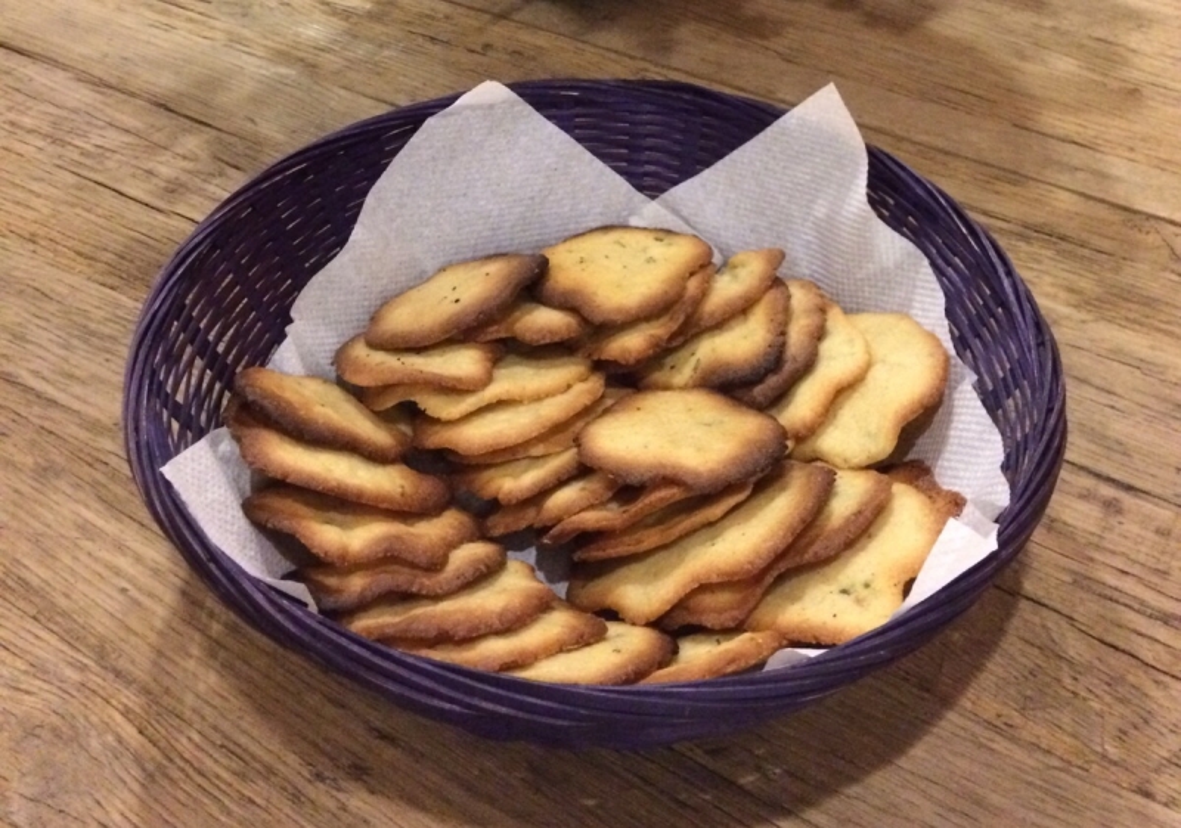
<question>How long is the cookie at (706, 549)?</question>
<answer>About 7.0 centimetres.</answer>
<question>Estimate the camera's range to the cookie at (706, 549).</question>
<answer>About 40.9 centimetres.</answer>
